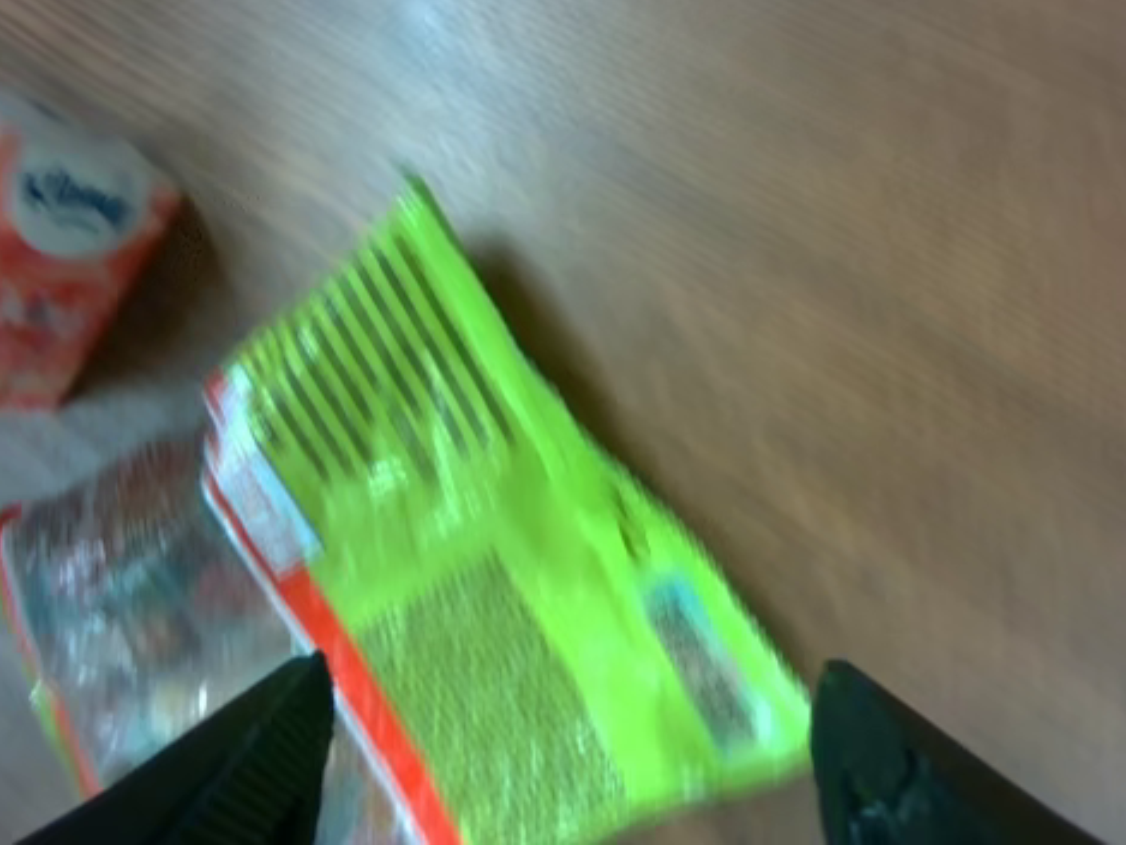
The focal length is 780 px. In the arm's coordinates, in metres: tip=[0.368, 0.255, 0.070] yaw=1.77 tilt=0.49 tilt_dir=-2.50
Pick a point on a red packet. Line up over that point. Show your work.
Red packet: at (15, 212)
Spot straight below the gripper: (646, 580)
Gap right in the picture ≈ -0.135 m
Gap up in the picture ≈ 0.078 m
Picture right, in the arm's axes = (cos(yaw), sin(yaw)) = (cos(1.77), sin(1.77)) = (-0.198, 0.980)
Picture up, in the arm's axes = (-sin(yaw), cos(yaw)) = (-0.980, -0.198)
Move = gap right · picture right + gap up · picture up = -0.135 · (-0.198, 0.980) + 0.078 · (-0.980, -0.198) = (-0.050, -0.148) m
Goal = tip + move = (0.368, 0.255) + (-0.050, -0.148) = (0.318, 0.107) m
Distance to move = √((-0.050)² + (-0.148)²) = 0.156 m
Lined up before the move (within 0.02 m)? 0.156 ≥ 0.02, so no
